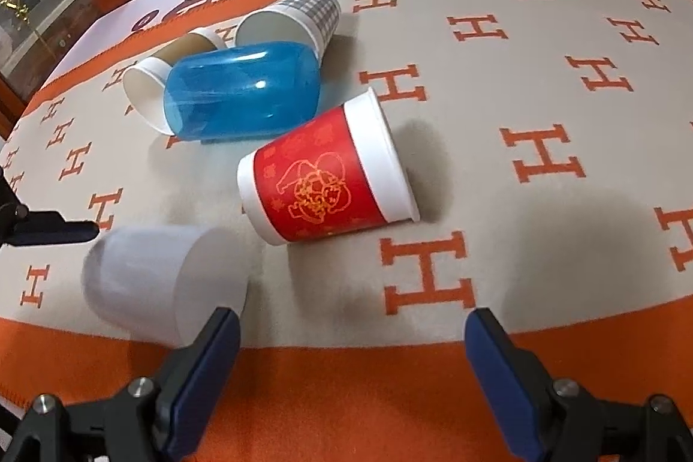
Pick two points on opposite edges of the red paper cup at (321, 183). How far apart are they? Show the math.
Real size ~ 5.6 cm
Opposite edges: (300, 126), (341, 235)
Size in pixels = sqrt((341 - 300)**2 + (235 - 126)**2) = 116 px
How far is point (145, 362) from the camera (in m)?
0.19
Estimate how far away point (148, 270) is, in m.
0.15
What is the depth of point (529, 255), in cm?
17.5
